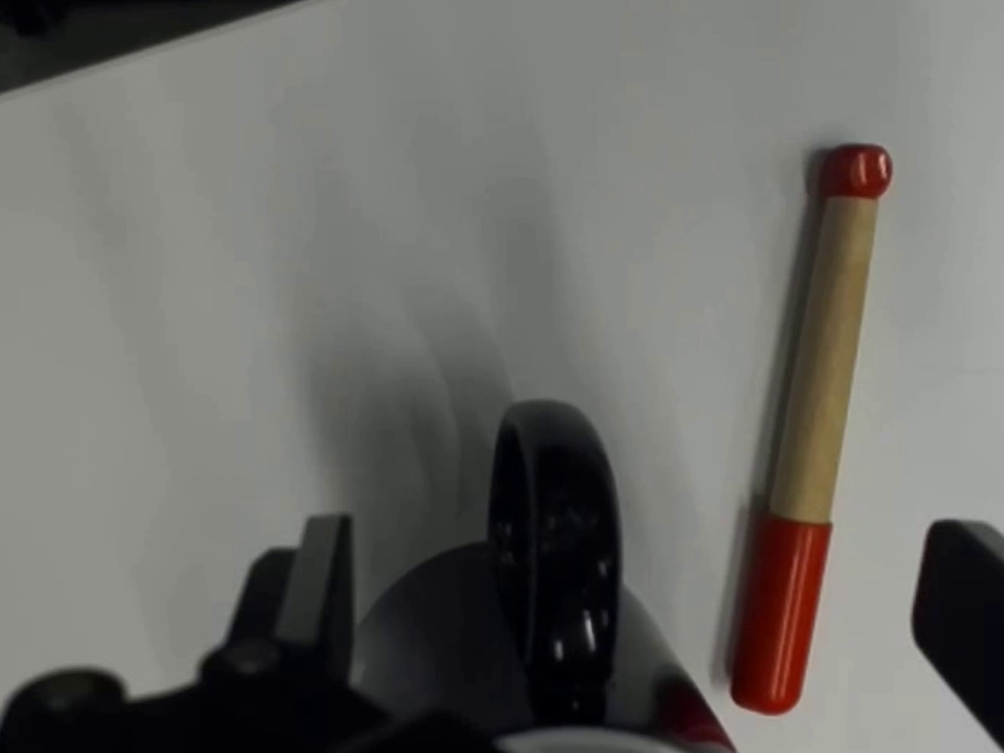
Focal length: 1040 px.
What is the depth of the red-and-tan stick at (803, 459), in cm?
25.4
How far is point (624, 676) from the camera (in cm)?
18.9
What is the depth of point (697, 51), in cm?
25.4
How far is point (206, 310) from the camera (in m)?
0.264
